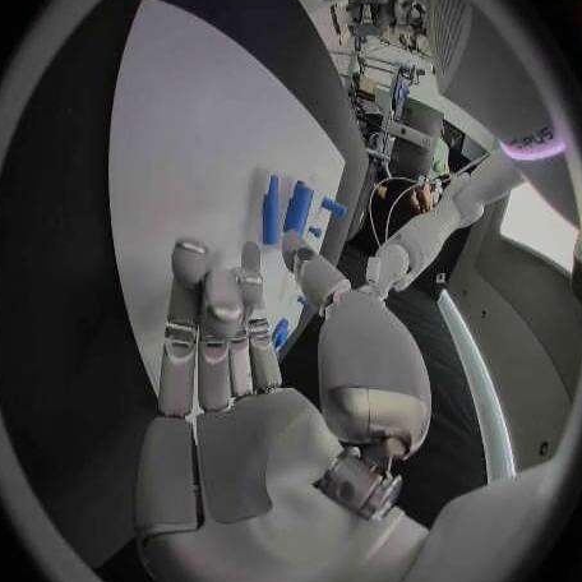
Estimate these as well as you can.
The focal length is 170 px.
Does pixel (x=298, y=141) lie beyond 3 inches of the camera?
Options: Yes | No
Yes
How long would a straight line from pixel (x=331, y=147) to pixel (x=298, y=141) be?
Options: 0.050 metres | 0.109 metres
0.109 metres
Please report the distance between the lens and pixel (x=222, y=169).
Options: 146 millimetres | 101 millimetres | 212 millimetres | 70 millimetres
101 millimetres
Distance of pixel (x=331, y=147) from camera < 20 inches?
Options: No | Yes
Yes
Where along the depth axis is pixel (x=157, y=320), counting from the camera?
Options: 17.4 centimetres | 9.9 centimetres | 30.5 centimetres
9.9 centimetres
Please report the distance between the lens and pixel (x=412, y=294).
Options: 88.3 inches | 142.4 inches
88.3 inches
